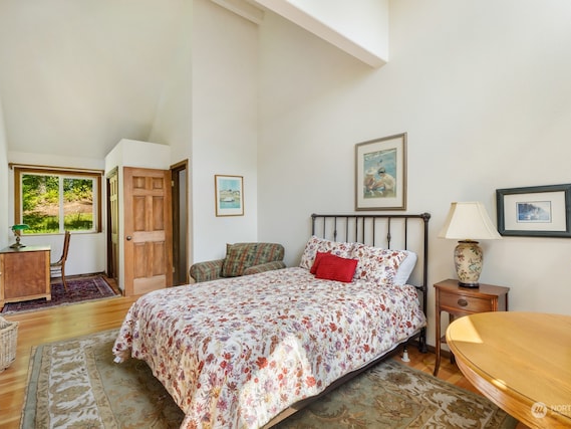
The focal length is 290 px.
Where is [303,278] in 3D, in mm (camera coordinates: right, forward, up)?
(173, 2789, -610)

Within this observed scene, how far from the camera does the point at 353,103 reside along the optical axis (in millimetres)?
3252

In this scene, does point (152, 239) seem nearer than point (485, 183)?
No

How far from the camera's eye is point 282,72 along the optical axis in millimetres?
4196

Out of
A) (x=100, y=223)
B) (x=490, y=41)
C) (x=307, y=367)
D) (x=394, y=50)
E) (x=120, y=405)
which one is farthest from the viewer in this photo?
(x=100, y=223)

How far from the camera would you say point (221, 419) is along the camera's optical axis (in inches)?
51.5

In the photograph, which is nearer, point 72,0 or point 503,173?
point 503,173

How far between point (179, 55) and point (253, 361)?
14.8 ft

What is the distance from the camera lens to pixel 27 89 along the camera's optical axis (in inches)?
175

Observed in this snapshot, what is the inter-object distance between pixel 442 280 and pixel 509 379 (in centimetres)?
188

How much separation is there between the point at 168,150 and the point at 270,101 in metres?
1.83

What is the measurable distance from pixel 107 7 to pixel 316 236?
4.15 meters

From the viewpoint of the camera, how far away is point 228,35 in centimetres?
435

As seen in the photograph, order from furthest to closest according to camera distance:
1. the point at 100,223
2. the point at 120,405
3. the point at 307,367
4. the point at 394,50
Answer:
1. the point at 100,223
2. the point at 394,50
3. the point at 120,405
4. the point at 307,367

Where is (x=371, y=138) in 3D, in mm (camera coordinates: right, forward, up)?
(908, 3075, 802)

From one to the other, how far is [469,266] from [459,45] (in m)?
1.81

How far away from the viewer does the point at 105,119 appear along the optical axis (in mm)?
5207

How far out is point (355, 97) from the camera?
10.6 ft

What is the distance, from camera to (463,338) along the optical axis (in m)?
1.07

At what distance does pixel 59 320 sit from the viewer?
342cm

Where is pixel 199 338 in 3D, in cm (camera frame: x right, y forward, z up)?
(-45, 153, -64)

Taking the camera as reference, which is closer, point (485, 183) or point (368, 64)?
point (485, 183)

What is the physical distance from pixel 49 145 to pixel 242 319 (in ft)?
18.7
